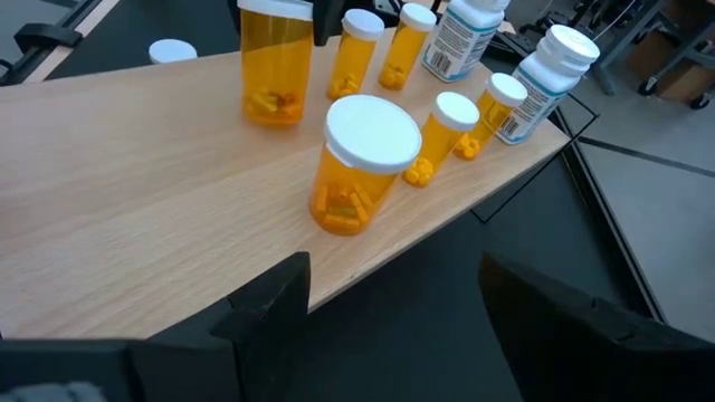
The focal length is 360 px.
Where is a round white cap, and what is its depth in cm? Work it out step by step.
Pixel: (373, 137)
Endpoints: (326, 121), (419, 148)
Apparent size = √((419 − 326)² + (148 − 121)²) = 97 px
True size ≈ 4.3 cm
Depth = focal length × true size / apparent size = 360 × 4.3 / 97 = 16.0 cm
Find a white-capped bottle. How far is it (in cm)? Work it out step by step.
Pixel: (550, 72)
Endpoints: (518, 66), (559, 100)
Apparent size = √((559 − 518)² + (100 − 66)²) = 53 px
True size ≈ 3.9 cm
Depth = focal length × true size / apparent size = 360 × 3.9 / 53 = 26.5 cm
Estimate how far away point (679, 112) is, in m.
2.970
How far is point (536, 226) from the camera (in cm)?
46.7
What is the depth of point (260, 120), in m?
0.227
